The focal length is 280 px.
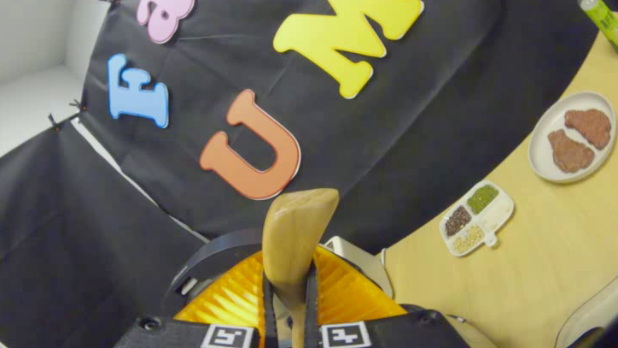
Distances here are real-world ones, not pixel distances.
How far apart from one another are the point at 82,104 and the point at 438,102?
1330 millimetres

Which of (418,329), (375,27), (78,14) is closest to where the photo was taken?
(418,329)

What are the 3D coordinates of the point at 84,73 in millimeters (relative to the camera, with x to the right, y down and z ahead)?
(-1521, -723, 1252)

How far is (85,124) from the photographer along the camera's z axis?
0.871m

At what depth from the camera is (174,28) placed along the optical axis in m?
0.647

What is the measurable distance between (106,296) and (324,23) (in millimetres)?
1143

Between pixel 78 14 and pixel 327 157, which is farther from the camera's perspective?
pixel 78 14

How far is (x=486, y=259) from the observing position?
41.6 cm

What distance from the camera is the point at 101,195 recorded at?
78.7 centimetres

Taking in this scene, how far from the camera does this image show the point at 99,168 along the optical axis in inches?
32.68

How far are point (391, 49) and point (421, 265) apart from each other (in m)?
0.594

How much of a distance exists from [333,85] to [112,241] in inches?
35.70

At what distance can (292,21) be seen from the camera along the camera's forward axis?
23.92 inches

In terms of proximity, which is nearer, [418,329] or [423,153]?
[418,329]

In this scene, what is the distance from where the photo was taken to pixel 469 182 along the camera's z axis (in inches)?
26.19

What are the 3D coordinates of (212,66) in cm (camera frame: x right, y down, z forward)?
(-27.7, -35.1, 69.8)

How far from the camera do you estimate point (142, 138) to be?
2.771 feet

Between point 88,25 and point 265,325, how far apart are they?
212.4cm

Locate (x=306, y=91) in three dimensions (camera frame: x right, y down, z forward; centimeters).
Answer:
(-0.5, -24.3, 68.5)

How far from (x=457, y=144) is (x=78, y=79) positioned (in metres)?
2.265

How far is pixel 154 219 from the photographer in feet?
2.813

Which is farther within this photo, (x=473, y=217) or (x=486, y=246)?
(x=473, y=217)

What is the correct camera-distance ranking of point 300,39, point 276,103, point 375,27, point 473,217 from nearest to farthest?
point 473,217 < point 375,27 < point 300,39 < point 276,103
